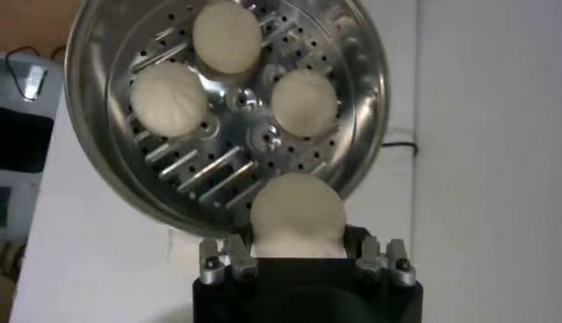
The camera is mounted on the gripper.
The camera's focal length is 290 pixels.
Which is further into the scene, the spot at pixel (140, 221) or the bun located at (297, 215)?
The spot at pixel (140, 221) is farther.
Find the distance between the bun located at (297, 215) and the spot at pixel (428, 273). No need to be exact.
Looks like 14 inches.
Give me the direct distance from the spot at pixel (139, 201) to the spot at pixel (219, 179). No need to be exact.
Roughly 4 inches.
